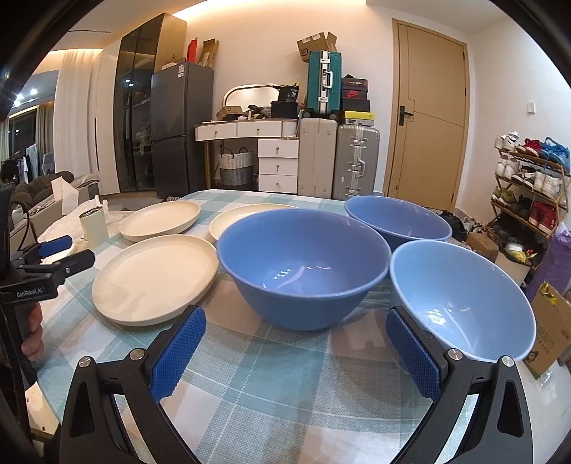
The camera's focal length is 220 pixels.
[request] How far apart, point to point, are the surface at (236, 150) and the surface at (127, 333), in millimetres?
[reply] I'd say 2400 millimetres.
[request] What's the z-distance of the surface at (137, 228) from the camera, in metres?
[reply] Roughly 0.411 metres.
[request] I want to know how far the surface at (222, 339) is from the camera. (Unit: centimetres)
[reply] I'd say 21.7 centimetres.
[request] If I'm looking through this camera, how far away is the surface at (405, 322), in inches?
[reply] 3.4 inches or so.
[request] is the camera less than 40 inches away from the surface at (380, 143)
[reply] no
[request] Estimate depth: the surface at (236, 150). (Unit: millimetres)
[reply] Estimated at 2226 millimetres.
